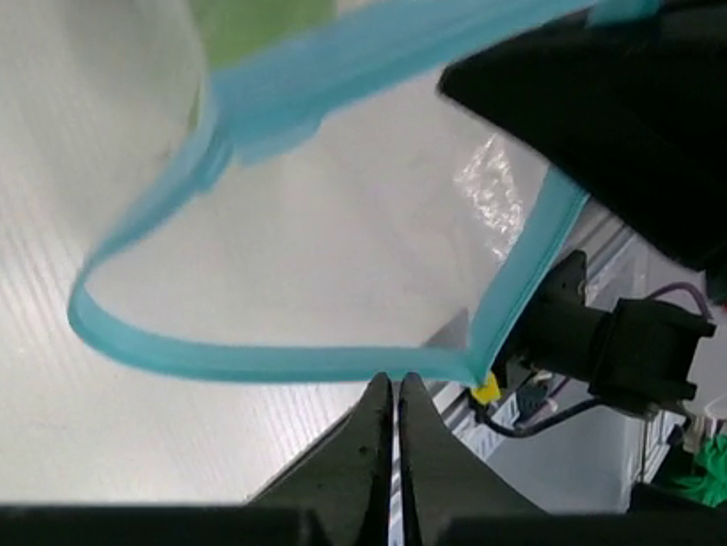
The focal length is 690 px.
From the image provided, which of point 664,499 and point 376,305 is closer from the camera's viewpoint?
point 376,305

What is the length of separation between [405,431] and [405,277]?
33.8 centimetres

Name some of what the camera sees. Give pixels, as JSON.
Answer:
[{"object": "zipper", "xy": [272, 362]}]

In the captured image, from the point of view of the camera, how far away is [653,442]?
1052 millimetres

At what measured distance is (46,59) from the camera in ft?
0.791

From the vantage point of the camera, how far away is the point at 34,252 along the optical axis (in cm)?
25.1

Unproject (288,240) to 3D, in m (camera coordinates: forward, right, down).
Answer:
(0.354, -0.038, -0.017)

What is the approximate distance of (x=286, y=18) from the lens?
31.7 cm

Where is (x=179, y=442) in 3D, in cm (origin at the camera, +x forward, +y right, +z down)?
(32.1, -8.5, 7.8)

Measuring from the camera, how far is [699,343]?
0.467 metres

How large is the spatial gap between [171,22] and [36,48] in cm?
5.5

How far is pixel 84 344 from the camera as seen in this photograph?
274mm

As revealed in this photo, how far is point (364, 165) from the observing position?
1.278 ft

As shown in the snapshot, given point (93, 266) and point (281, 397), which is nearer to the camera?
point (93, 266)

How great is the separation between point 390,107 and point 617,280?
44.5cm

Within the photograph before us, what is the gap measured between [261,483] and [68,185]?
0.625 ft

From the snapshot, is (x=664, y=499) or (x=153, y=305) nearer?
(x=153, y=305)

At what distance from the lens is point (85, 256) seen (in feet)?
0.877
